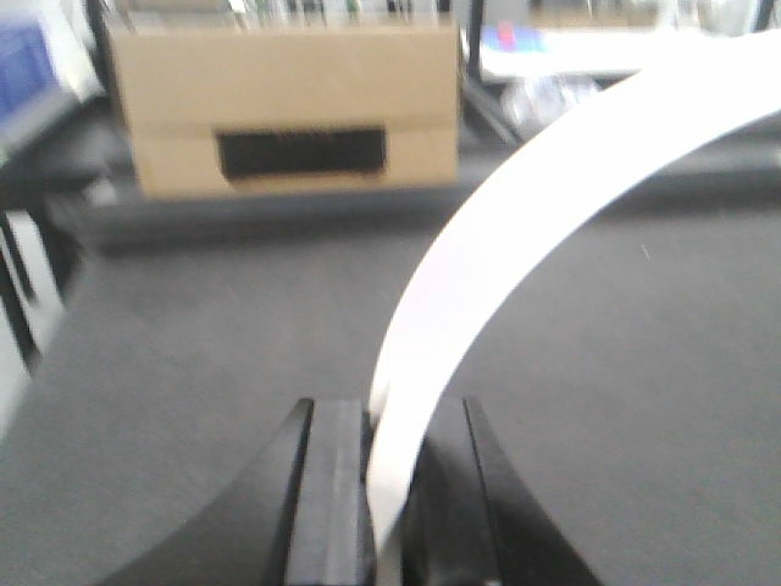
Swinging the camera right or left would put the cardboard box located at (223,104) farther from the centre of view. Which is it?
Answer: right
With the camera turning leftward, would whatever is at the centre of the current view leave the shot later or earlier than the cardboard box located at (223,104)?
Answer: earlier
